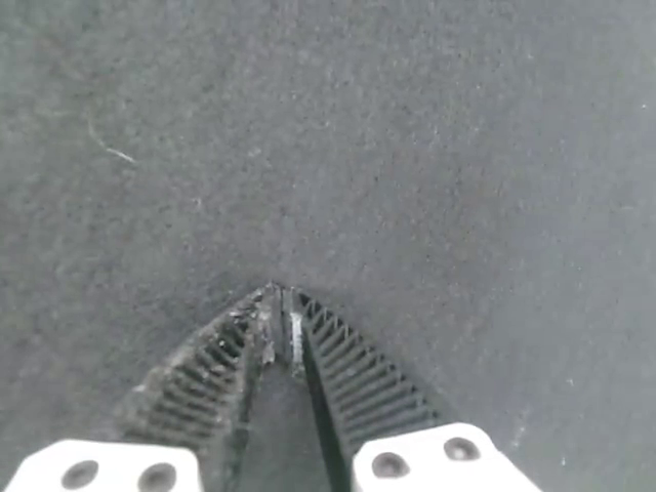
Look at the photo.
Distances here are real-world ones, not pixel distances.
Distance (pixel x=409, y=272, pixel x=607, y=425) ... 11.1 cm
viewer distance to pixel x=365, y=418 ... 8.6 cm
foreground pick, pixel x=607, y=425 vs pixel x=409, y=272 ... Pixel x=409, y=272
